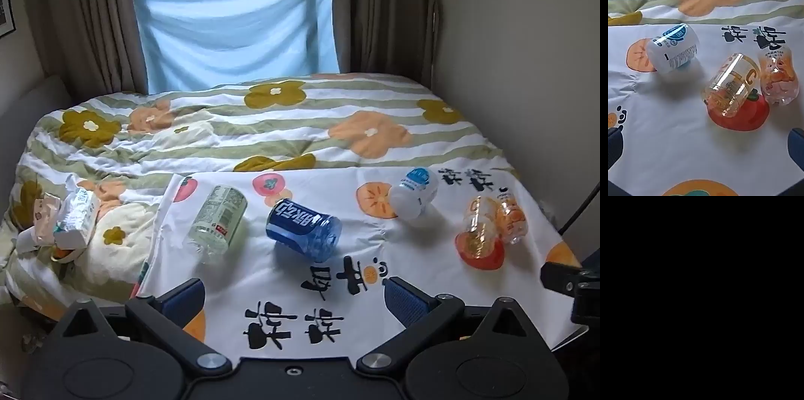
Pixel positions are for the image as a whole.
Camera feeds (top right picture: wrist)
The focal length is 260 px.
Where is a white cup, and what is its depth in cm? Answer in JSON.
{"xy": [673, 50], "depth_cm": 40.7}
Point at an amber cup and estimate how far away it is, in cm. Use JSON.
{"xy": [732, 86], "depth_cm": 35.5}
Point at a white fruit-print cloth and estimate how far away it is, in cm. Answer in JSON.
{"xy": [672, 133], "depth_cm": 36.6}
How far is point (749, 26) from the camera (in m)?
0.528
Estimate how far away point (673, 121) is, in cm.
38.0
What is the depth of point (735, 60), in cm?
37.9
